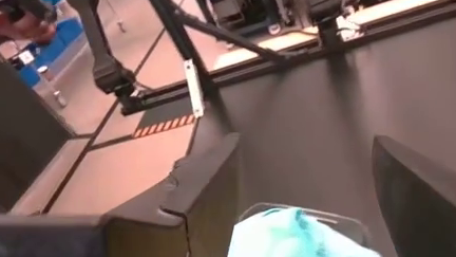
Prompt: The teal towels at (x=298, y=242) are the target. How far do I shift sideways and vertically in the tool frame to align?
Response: right 1 cm and down 18 cm

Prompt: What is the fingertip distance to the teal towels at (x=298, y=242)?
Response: 22 cm

